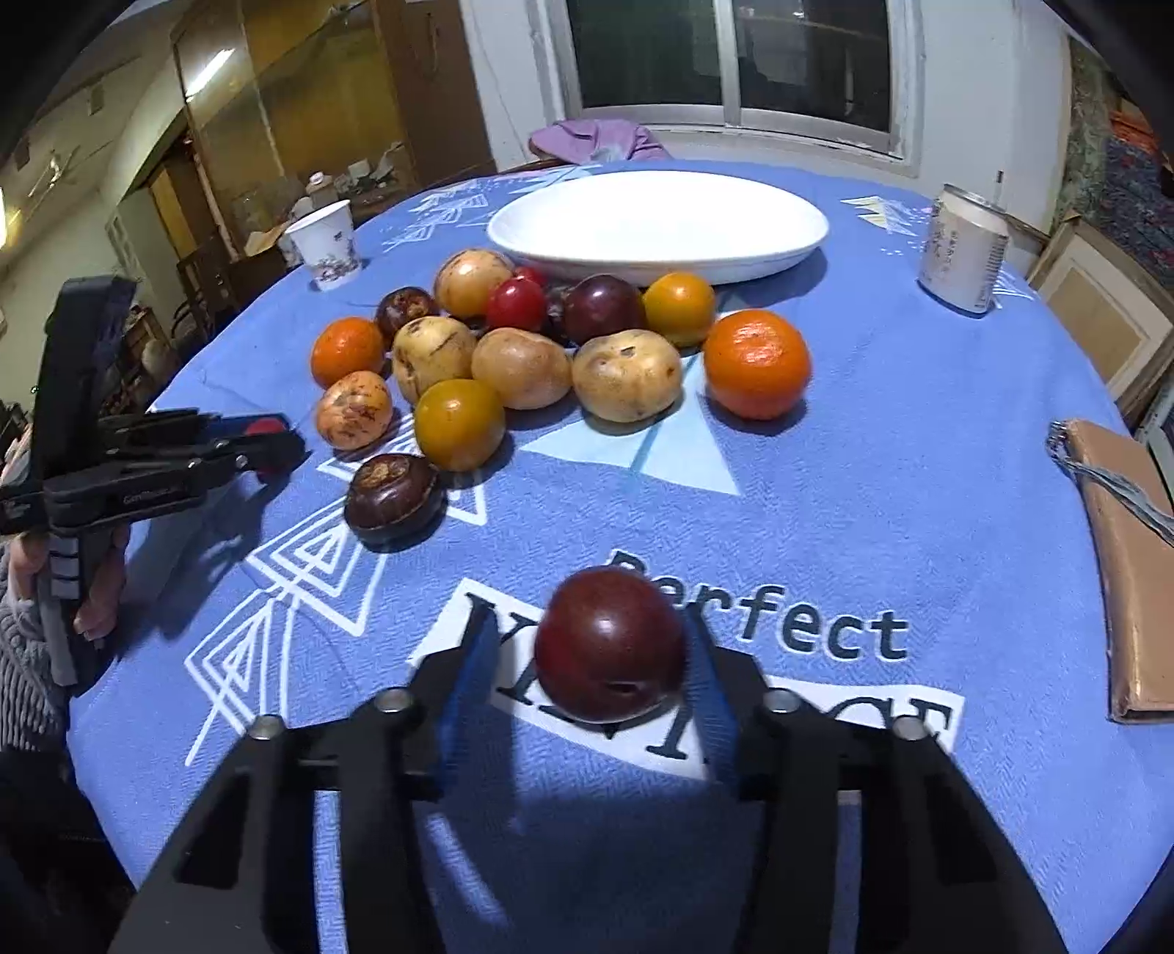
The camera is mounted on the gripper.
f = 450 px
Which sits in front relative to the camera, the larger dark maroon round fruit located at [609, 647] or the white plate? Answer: larger dark maroon round fruit
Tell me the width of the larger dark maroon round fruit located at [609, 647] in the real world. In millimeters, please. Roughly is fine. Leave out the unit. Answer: 36
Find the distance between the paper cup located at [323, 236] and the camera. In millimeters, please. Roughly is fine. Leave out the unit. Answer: 334
